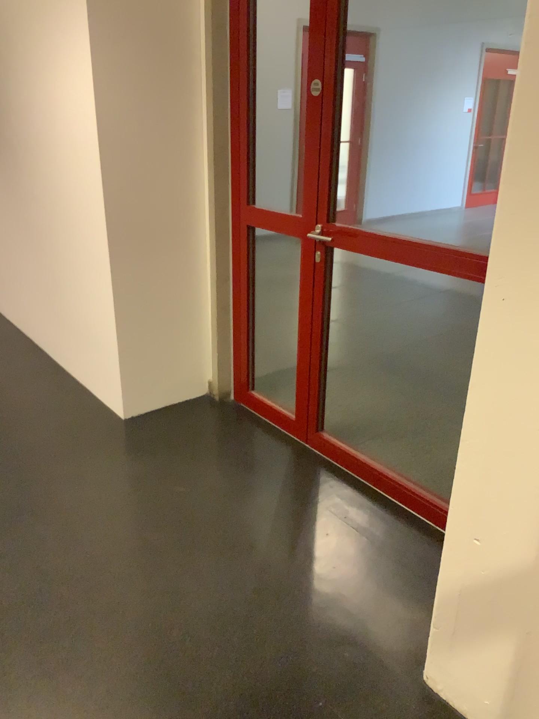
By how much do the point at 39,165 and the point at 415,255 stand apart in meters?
2.17

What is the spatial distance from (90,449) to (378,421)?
1.48m

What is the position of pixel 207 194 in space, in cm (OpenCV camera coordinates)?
(-31, -80, 304)

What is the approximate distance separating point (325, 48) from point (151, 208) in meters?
1.09

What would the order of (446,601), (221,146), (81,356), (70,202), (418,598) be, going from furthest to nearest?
(81,356) > (70,202) > (221,146) > (418,598) > (446,601)

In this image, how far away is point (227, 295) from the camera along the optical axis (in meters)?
3.12

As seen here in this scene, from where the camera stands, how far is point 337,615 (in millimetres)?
1950

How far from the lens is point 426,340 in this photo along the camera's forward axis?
4.25m

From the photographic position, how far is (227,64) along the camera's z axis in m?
2.70

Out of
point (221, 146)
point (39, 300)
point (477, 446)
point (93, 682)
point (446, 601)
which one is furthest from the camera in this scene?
point (39, 300)

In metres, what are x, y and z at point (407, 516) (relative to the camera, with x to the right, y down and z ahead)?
(0.56, 0.67, 2.43)

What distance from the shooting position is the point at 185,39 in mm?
2744

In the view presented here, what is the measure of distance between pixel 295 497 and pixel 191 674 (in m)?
0.93

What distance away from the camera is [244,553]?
2217mm

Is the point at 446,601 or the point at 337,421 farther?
the point at 337,421

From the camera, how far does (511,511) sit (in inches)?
53.8

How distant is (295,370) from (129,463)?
89 cm

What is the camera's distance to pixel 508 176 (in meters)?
1.22

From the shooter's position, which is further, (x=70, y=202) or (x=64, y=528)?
(x=70, y=202)

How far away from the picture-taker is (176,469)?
9.00 feet

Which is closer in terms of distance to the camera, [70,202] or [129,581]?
[129,581]

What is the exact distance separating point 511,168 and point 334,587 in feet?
4.87

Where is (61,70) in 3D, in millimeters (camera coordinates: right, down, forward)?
(-981, -1335, 2850)
